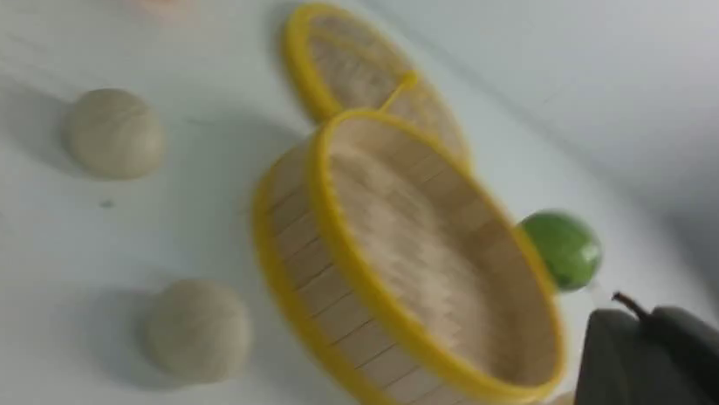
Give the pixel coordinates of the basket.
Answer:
(318, 293)

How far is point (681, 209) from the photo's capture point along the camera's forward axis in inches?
52.83

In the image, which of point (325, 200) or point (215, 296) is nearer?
point (215, 296)

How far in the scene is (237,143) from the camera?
1.783 ft

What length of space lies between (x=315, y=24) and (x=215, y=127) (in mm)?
202

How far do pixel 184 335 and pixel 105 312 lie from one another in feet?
0.15

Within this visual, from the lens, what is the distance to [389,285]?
1.568 ft

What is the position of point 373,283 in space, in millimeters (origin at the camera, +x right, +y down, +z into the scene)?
(7, 41, 406)

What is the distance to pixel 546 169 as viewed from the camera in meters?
1.03

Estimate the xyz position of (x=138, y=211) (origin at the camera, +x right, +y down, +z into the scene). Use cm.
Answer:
(-12.0, 0.5, 42.4)

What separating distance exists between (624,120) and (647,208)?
24.3cm

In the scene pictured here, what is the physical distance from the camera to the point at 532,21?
3.113 ft

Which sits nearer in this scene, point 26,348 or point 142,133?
point 26,348

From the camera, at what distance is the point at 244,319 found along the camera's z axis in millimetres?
381

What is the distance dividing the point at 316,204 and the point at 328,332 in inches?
2.74

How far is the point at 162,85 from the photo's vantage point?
0.51 meters

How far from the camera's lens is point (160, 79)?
1.682 feet

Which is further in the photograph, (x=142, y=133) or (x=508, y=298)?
(x=508, y=298)
